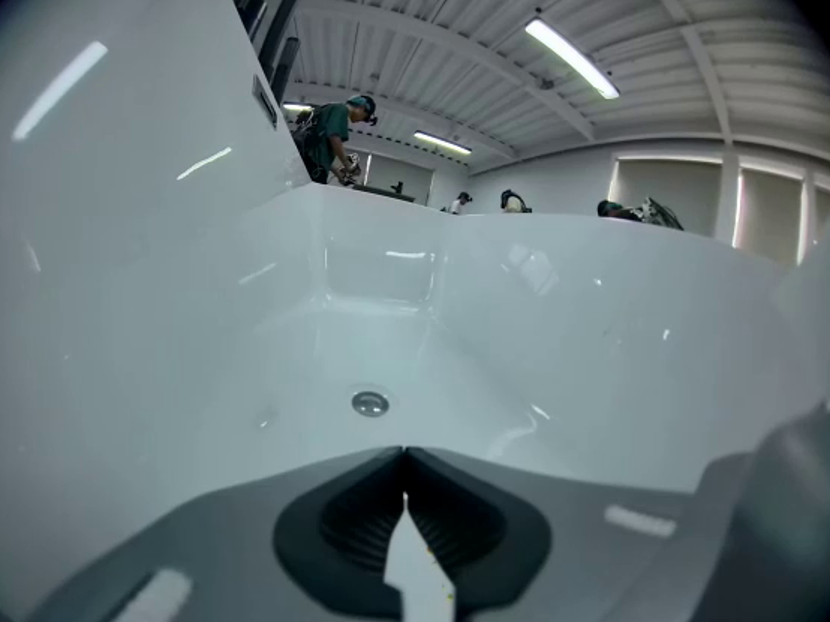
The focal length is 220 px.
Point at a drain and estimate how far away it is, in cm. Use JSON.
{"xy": [367, 403], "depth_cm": 39.0}
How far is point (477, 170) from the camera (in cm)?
475.5
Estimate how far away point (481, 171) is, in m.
4.650
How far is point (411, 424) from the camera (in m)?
0.364
